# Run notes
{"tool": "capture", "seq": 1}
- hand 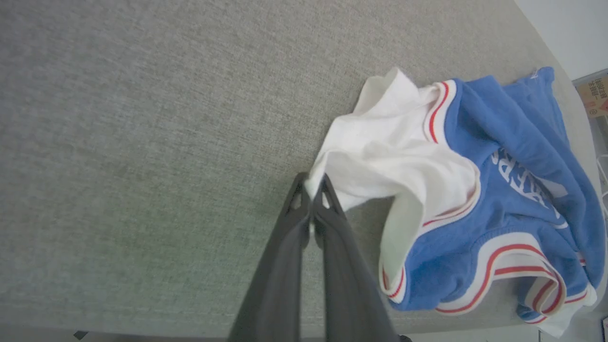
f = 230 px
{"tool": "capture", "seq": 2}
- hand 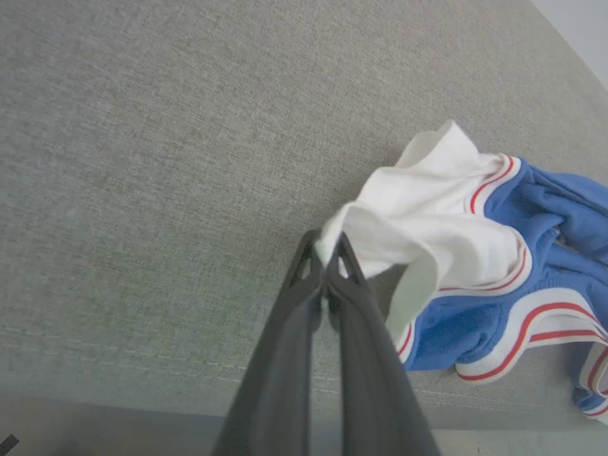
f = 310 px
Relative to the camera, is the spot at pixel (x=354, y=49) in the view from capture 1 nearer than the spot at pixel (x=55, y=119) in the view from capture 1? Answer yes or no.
No.
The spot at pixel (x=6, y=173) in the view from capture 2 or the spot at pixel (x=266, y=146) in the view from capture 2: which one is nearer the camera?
spot at pixel (x=6, y=173) in the view from capture 2
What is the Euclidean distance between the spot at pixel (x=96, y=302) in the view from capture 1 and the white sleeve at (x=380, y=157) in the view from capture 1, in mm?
146
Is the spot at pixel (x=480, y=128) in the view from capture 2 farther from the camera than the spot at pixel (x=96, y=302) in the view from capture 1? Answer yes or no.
Yes.
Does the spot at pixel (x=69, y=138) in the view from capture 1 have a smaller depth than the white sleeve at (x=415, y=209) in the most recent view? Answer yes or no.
Yes.
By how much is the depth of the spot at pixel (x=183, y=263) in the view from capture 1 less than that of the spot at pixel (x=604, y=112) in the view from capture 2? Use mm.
239
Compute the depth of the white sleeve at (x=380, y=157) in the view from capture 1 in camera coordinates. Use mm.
127
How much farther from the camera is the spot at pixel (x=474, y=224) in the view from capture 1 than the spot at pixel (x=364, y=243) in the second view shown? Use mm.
60
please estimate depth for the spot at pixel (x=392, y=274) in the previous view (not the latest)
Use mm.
127
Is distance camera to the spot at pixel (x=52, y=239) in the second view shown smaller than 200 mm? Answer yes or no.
Yes.
